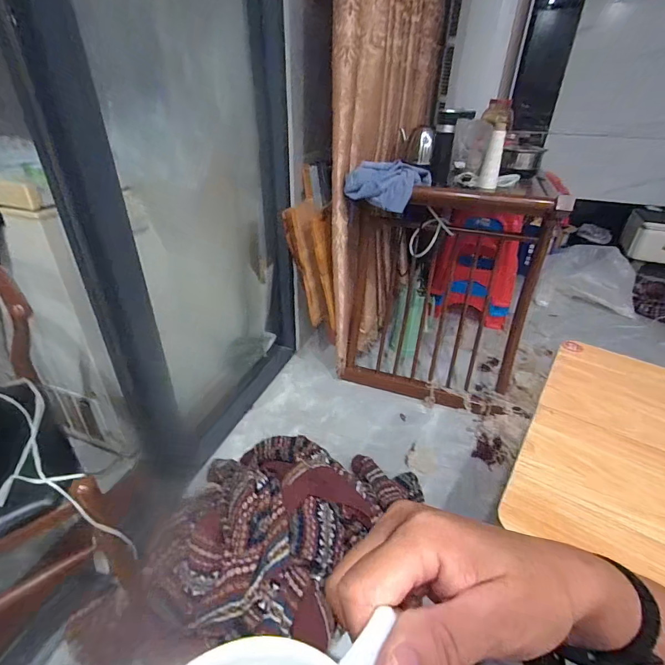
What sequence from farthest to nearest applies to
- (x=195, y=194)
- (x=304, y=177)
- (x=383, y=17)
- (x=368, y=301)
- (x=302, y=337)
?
(x=302, y=337), (x=368, y=301), (x=304, y=177), (x=195, y=194), (x=383, y=17)

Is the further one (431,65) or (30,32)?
(431,65)

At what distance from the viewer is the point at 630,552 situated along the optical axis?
0.433 m

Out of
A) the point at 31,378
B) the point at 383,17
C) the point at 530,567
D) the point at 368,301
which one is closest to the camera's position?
the point at 530,567

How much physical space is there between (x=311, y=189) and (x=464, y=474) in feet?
3.208

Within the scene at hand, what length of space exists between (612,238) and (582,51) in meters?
0.815

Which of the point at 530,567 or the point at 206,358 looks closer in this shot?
the point at 530,567

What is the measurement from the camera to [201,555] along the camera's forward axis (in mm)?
661

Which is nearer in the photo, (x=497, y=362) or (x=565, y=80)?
(x=497, y=362)

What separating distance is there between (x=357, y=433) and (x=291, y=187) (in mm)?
813

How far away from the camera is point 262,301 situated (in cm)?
134.5

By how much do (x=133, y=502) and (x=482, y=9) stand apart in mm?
2094

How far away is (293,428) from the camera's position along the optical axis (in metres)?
1.205

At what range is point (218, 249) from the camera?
125.1 centimetres

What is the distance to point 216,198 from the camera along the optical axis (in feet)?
3.826

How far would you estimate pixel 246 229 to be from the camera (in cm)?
125.9

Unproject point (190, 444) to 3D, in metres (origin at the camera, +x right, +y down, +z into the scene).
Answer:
(-0.468, 0.369, 1.252)

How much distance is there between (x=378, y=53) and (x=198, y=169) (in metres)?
0.569

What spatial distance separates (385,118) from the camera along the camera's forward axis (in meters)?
1.174

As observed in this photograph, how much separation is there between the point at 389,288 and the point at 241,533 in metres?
0.973

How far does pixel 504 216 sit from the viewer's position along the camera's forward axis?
4.467ft

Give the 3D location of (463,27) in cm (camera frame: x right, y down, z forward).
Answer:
(51.9, -120.8, 150.2)

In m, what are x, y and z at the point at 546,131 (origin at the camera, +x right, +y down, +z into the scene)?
(0.986, -0.927, 1.749)
